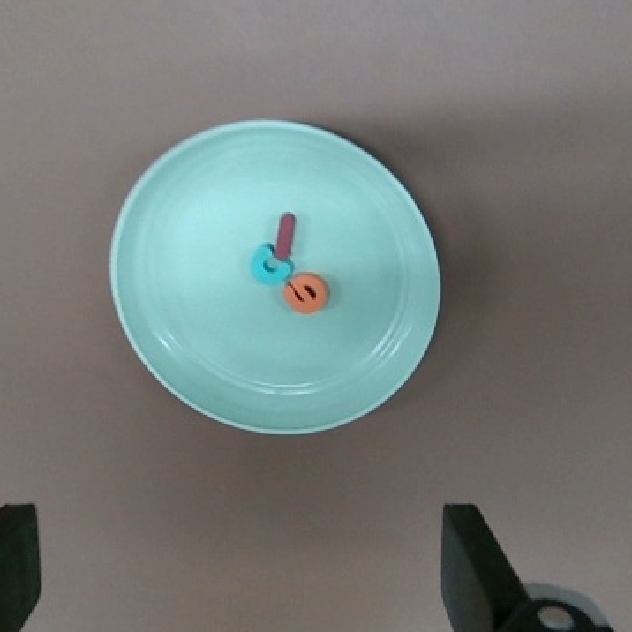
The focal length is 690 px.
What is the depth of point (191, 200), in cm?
40.8
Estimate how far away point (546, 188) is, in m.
0.39
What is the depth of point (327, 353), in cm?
42.9
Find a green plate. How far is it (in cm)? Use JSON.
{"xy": [258, 366], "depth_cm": 43.8}
